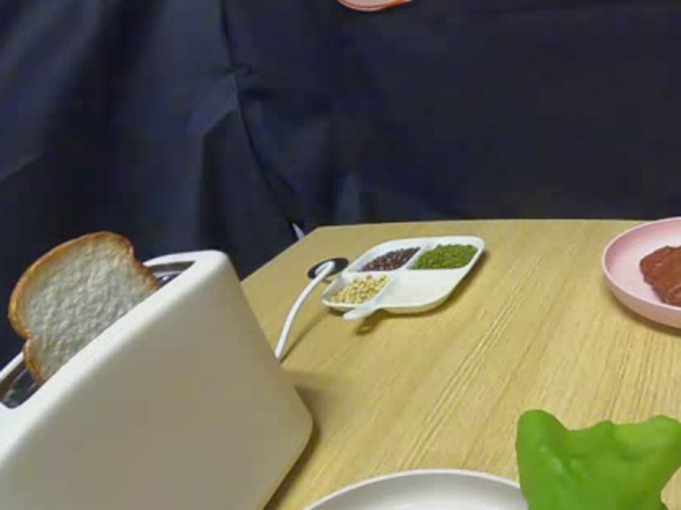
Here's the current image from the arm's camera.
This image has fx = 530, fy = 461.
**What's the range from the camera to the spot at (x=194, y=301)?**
28.9 centimetres.

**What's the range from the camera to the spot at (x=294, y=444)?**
34.0 centimetres.

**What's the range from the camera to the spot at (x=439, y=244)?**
62.9 centimetres.

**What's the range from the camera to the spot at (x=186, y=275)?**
30.3 centimetres.

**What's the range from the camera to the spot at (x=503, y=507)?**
23.2 centimetres.

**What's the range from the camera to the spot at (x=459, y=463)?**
30.0 centimetres.

